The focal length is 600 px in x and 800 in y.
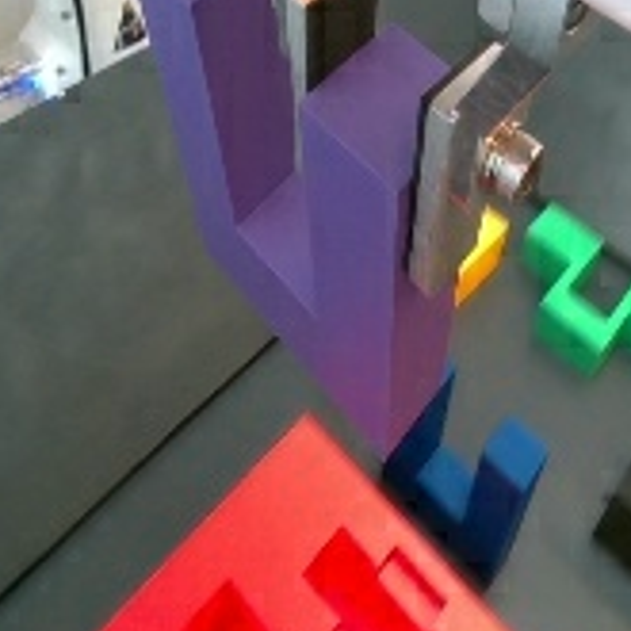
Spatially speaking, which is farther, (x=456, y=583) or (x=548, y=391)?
(x=548, y=391)

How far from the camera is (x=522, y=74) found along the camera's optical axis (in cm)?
11.1

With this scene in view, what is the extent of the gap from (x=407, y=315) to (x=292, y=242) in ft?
0.211

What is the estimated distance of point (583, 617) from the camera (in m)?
0.402

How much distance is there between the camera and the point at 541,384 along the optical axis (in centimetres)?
50.9

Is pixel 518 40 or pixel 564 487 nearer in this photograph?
pixel 518 40

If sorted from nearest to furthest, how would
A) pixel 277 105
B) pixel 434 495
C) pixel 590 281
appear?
pixel 277 105, pixel 434 495, pixel 590 281

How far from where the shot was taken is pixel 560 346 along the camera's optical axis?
1.713 feet

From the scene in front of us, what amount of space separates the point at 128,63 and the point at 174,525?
26.5 centimetres

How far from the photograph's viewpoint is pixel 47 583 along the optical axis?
416mm

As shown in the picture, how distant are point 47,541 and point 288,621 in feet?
0.612

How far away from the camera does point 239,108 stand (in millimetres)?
189

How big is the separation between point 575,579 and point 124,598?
315mm

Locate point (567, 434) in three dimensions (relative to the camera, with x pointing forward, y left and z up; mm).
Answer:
(483, -209, -73)

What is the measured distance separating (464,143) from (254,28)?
0.089m

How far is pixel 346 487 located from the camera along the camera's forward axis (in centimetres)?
39.3

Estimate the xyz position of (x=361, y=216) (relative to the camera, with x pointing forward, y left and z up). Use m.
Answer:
(0.140, -0.011, 0.017)

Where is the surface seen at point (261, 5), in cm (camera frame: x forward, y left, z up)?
(17.7, 1.5, 6.8)

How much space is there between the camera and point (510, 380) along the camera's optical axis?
512 millimetres

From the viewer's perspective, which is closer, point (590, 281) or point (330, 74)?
point (330, 74)

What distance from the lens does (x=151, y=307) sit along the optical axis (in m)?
0.469

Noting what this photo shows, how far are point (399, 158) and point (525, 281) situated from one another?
0.485m

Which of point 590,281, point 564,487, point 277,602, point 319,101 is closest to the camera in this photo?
point 319,101
